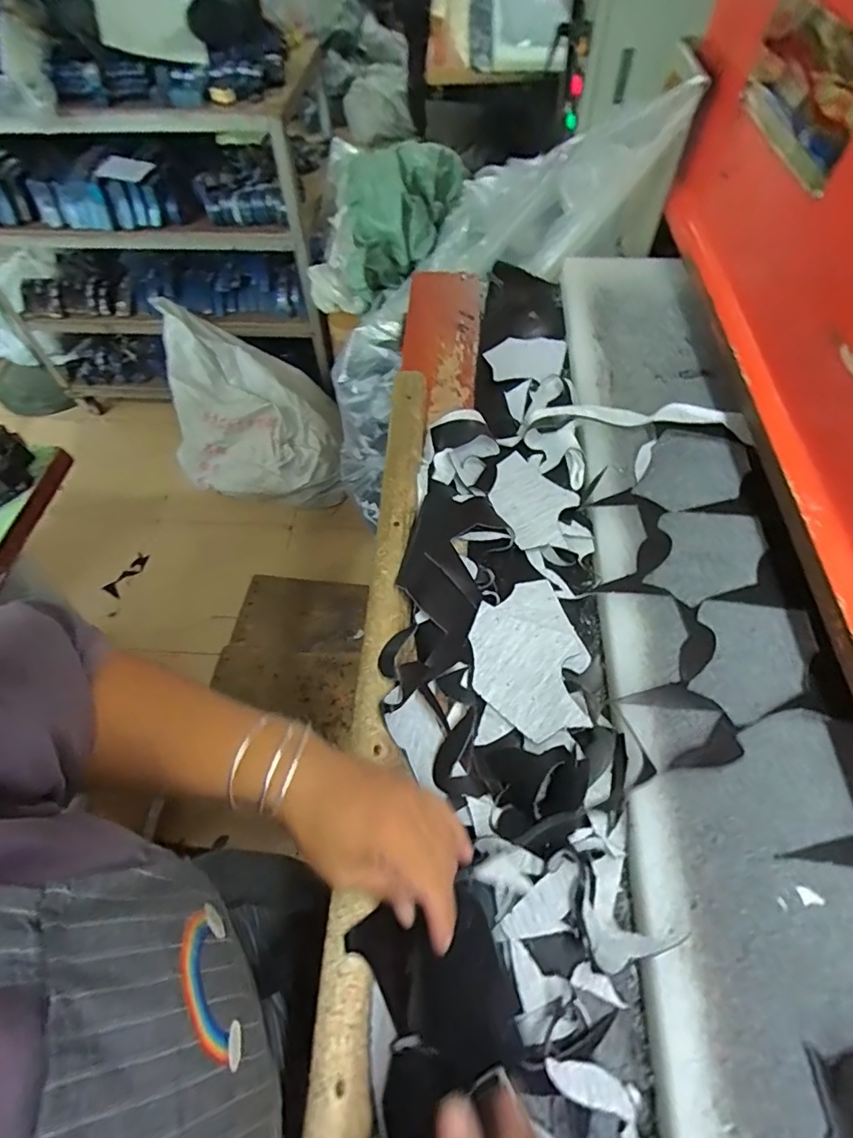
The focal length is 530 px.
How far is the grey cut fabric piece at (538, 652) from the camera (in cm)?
51.4
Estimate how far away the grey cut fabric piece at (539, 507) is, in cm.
62.5
